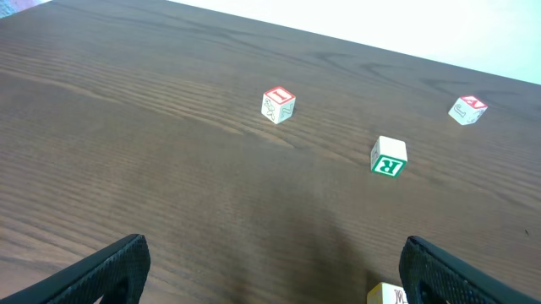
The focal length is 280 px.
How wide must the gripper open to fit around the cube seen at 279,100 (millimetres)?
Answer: It measures about 43 millimetres.
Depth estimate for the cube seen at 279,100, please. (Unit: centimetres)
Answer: It's roughly 33.3 centimetres from the lens.
